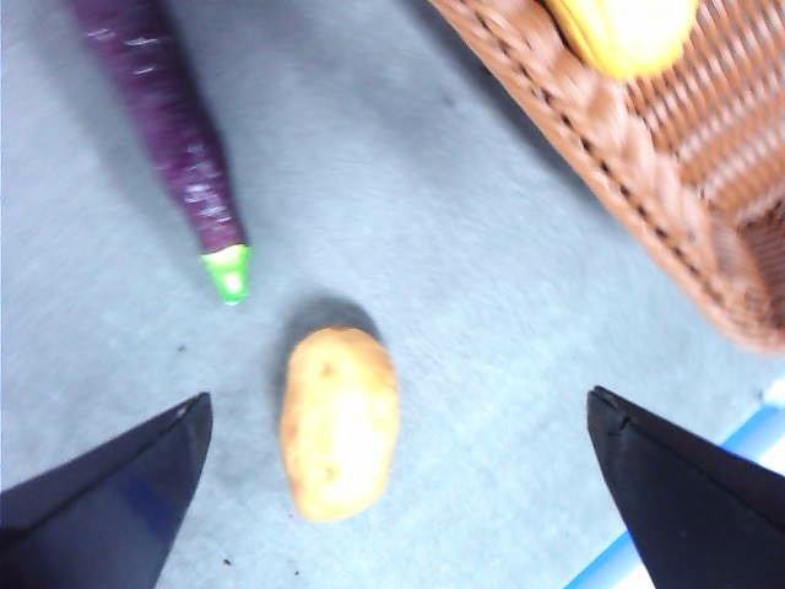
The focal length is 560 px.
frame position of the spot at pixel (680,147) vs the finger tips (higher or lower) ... Higher
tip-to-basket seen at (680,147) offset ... Right by 5.8 inches / up by 1.6 inches / forward by 7.5 inches
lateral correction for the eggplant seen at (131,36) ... Left by 4.8 inches
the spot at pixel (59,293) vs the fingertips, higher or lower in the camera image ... Higher
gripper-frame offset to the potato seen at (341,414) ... Left by 1.1 inches / down by 2.9 inches / forward by 4.4 inches
